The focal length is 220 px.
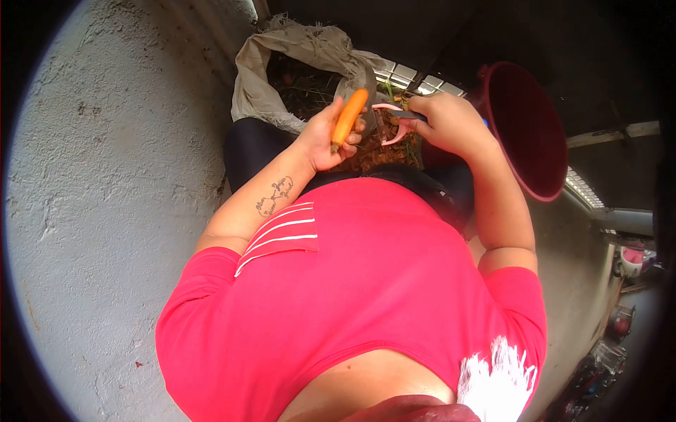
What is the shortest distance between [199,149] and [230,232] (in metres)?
0.525

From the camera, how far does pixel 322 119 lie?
304 millimetres

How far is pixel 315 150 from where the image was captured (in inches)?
12.65

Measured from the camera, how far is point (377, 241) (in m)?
0.229

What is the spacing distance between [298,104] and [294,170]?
0.479 metres

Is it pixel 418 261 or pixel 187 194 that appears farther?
pixel 187 194

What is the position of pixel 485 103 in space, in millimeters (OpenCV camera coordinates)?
(361, -268, 393)

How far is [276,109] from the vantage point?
1.724 feet

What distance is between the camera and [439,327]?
0.166 metres

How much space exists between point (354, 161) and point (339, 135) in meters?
0.533

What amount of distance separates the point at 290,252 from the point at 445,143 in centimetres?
23.7

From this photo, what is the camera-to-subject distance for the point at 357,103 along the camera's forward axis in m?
0.329

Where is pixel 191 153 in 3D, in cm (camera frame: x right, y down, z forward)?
(-50.7, -19.9, 59.6)

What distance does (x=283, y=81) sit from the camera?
2.201ft

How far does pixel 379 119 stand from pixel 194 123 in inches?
24.59

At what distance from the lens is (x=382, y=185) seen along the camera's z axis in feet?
1.158

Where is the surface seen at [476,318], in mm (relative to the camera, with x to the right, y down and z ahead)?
(138, 107, 165)

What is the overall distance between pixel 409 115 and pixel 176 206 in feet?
2.339

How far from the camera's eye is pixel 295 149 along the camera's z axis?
31.9cm

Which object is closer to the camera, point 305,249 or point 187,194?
point 305,249
